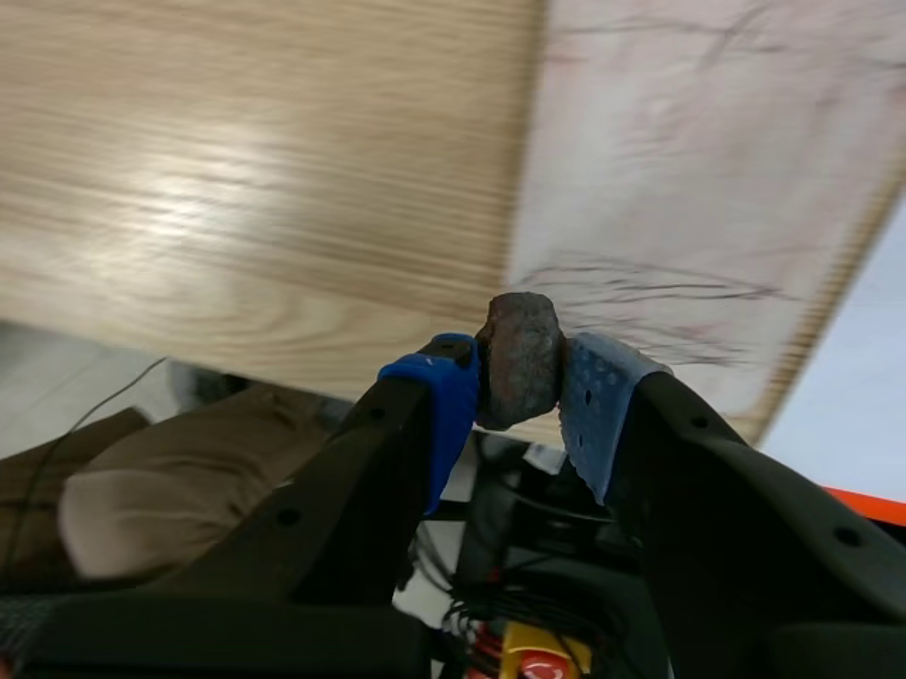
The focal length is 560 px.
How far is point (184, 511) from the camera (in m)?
0.450
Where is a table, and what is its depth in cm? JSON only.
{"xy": [214, 170], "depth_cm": 13.4}
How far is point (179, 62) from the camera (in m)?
0.122
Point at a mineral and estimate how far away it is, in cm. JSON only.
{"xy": [523, 358], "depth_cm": 14.1}
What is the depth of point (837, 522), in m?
0.077
